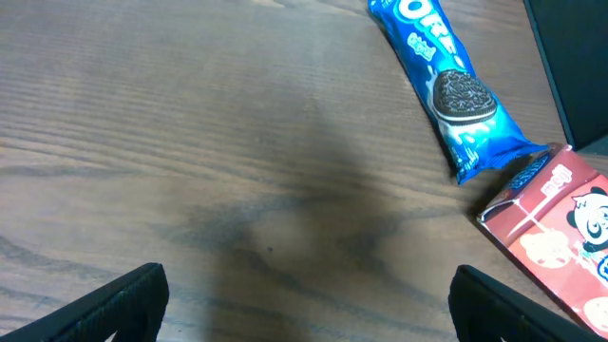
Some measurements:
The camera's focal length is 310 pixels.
1. To move the blue Oreo packet seen at column 446, row 85 toward the frame edge it is already nearest, should the wrist yaw right or left?
Left
2. To bring the blue Oreo packet seen at column 446, row 85 and the gripper together by moving only the gripper, which way should it go in the camera view: left or right?
Right
